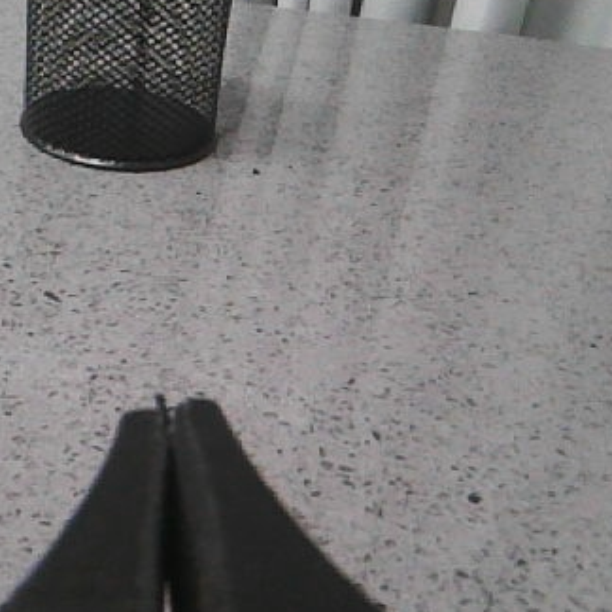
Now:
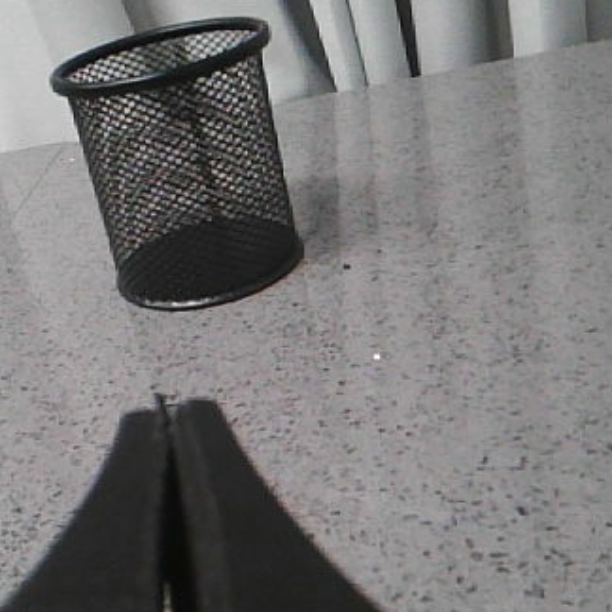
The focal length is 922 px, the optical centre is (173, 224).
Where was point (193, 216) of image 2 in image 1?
[116, 76]
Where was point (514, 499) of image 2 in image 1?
[371, 423]
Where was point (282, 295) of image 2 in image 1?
[187, 180]
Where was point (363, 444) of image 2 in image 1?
[239, 338]
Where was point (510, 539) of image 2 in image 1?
[361, 457]
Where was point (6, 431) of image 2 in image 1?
out of view
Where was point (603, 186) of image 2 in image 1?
[509, 168]
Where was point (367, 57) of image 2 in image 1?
out of view
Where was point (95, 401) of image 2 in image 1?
out of view
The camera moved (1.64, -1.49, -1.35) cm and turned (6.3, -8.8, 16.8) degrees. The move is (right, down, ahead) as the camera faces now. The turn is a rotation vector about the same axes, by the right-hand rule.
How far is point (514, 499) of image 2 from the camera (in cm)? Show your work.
Match in image 1: (371, 423)
Lens distortion: small
With the camera's turn undone = (371, 423) rotated by (-6.3, 8.8, -16.8) degrees = (601, 450)
Parallax in x = 601 - 514 = 87 px
Pixels from centre = 601 - 173 = 428 px
Depth = (focal length · move right - pixels from centre · move ahead) / parallax = (922 · 1.64 - 428 · (-1.35)) / 87 = (1512.08 - (-577.8)) / 87 = 2089.88 / 87 = 24.0 cm
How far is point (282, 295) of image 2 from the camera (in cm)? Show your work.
Match in image 1: (187, 180)
Lens distortion: small
With the camera's turn undone = (187, 180) rotated by (-6.3, 8.8, -16.8) degrees = (330, 257)
Parallax in x = 330 - 282 = 48 px
Pixels from centre = 330 - 173 = 157 px
Depth = (focal length · move right - pixels from centre · move ahead) / parallax = (922 · 1.64 - 157 · (-1.35)) / 48 = (1512.08 - (-211.95)) / 48 = 1724.03 / 48 = 35.9 cm
